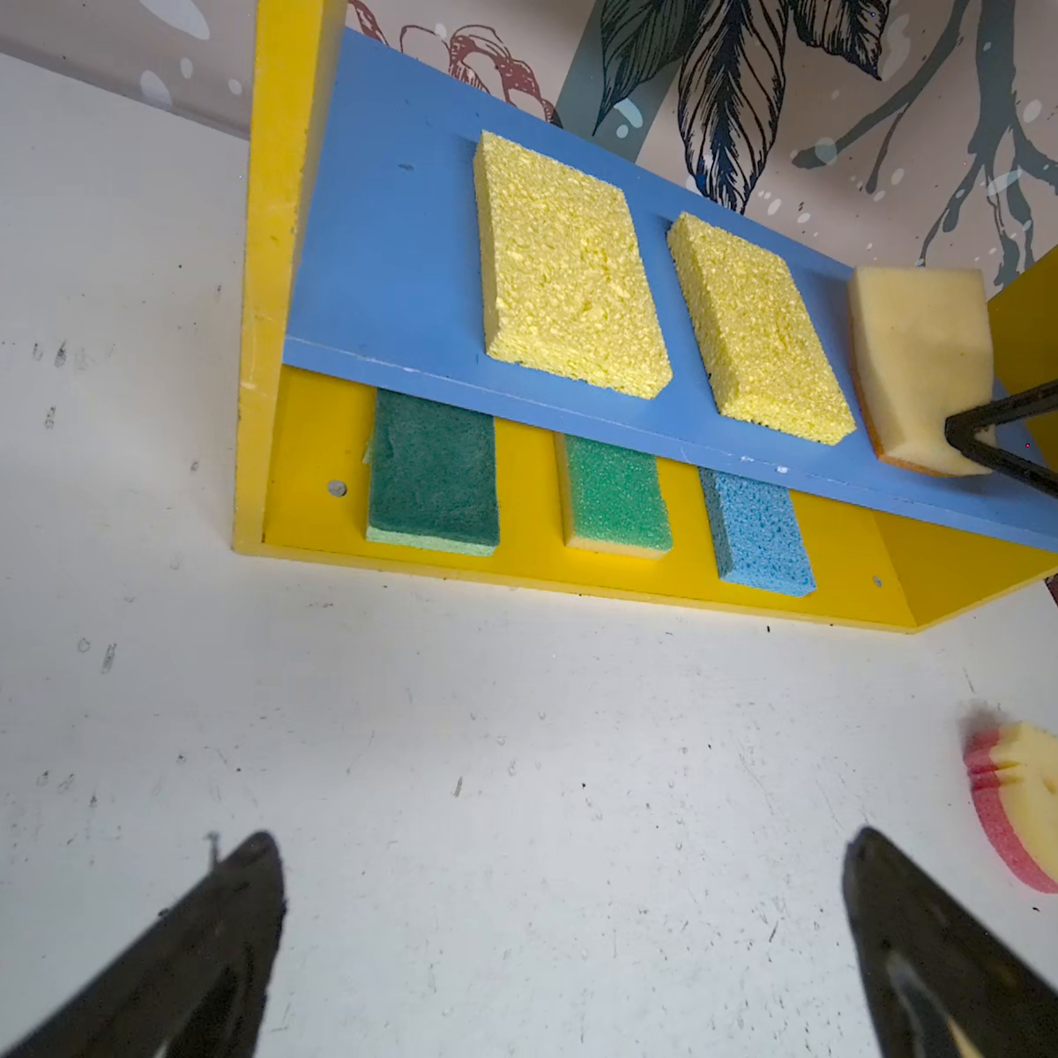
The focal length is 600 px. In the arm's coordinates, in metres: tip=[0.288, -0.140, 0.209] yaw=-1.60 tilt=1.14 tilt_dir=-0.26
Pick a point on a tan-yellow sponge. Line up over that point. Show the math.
Tan-yellow sponge: at (567, 295)
Going straight down, the gripper lands at: (342, 922)
Error right in the picture ≈ 0.019 m
Error up in the picture ≈ 0.191 m
Picture right, in the arm's axes = (cos(yaw), sin(yaw)) = (cos(-1.60), sin(-1.60)) = (-0.029, -1.000)
Picture up, in the arm's axes = (-sin(yaw), cos(yaw)) = (1.000, -0.029)
Move = error right × picture right + error up × picture up = 0.019 × (-0.029, -1.000) + 0.191 × (1.000, -0.029) = (0.190, -0.025) m
Target = tip + move = (0.288, -0.140) + (0.190, -0.025) = (0.478, -0.165) m
Length of the move = √(0.190² + (-0.025)²) = 0.192 m
Lined up before moving (within 0.02 m)? 0.192 ≥ 0.02, so no
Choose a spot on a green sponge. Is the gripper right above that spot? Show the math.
Green sponge: at (432, 443)
Going straight down, the gripper lands at: (342, 922)
Error right in the picture ≈ 0.000 m
Error up in the picture ≈ 0.212 m
Picture right, in the arm's axes = (cos(yaw), sin(yaw)) = (cos(-1.60), sin(-1.60)) = (-0.029, -1.000)
Picture up, in the arm's axes = (-sin(yaw), cos(yaw)) = (1.000, -0.029)
Move = error right × picture right + error up × picture up = 0.000 × (-0.029, -1.000) + 0.212 × (1.000, -0.029) = (0.212, -0.006) m
Target = tip + move = (0.288, -0.140) + (0.212, -0.006) = (0.500, -0.146) m
Length of the move = √(0.212² + (-0.006)²) = 0.212 m
Lined up (within 0.02 m)? 0.212 ≥ 0.02, so no
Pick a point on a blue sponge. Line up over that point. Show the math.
Blue sponge: at (761, 556)
Going straight down, the gripper lands at: (342, 922)
Error right in the picture ≈ 0.239 m
Error up in the picture ≈ 0.207 m
Picture right, in the arm's axes = (cos(yaw), sin(yaw)) = (cos(-1.60), sin(-1.60)) = (-0.029, -1.000)
Picture up, in the arm's axes = (-sin(yaw), cos(yaw)) = (1.000, -0.029)
Move = error right × picture right + error up × picture up = 0.239 × (-0.029, -1.000) + 0.207 × (1.000, -0.029) = (0.200, -0.245) m
Target = tip + move = (0.288, -0.140) + (0.200, -0.245) = (0.488, -0.385) m
Length of the move = √(0.200² + (-0.245)²) = 0.316 m
Lined up before moving (within 0.02 m)? 0.316 ≥ 0.02, so no
